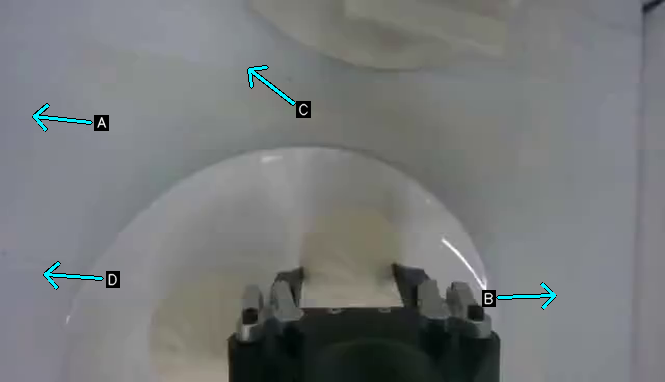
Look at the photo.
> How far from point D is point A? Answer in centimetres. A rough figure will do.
11 cm
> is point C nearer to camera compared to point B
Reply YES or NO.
YES
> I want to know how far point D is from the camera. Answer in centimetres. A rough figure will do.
22 cm
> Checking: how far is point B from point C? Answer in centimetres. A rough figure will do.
34 cm
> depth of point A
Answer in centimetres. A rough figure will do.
22 cm
